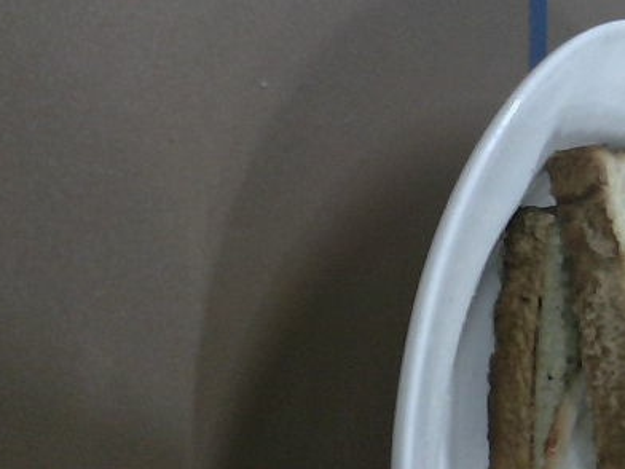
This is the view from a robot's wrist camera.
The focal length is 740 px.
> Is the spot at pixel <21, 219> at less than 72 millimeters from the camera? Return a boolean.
false
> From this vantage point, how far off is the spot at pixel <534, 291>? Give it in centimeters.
Depth: 17.2 centimeters.
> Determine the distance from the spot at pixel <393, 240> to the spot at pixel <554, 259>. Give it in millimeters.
My estimate is 38 millimeters.
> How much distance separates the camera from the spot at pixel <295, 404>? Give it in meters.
About 0.153 meters.
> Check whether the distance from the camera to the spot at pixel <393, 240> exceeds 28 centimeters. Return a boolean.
false
